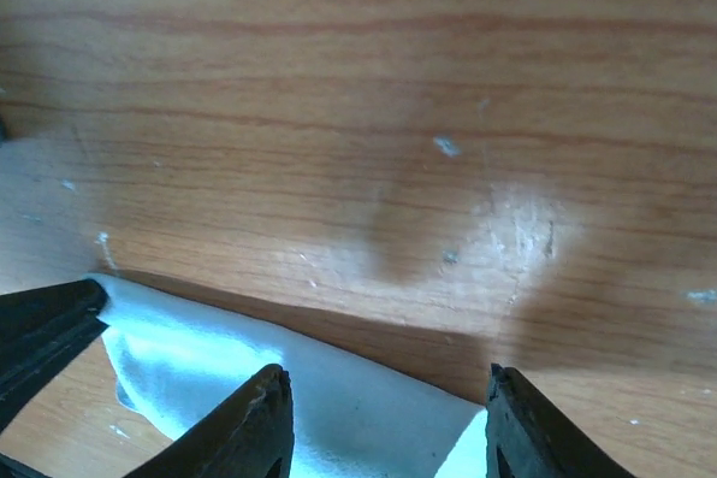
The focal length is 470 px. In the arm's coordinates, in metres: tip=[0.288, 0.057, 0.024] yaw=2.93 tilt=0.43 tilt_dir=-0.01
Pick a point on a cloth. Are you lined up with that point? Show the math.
Cloth: pixel (380, 435)
Going straight down, the gripper lands at: (419, 332)
Offset right in the image ≈ -0.004 m
Offset up in the image ≈ -0.023 m
Image right, in the arm's axes = (cos(yaw), sin(yaw)) = (cos(2.93), sin(2.93)) = (-0.978, 0.210)
Image up, in the arm's axes = (-sin(yaw), cos(yaw)) = (-0.210, -0.978)
Move = offset right · image right + offset up · image up = -0.004 · (-0.978, 0.210) + (-0.023) · (-0.210, -0.978) = (0.009, 0.022) m
New position = tip + move = (0.288, 0.057) + (0.009, 0.022) = (0.297, 0.079) m
Length of the move = √(0.009² + 0.022²) = 0.024 m
Lined up (within 0.02 m)? 0.024 ≥ 0.02, so no
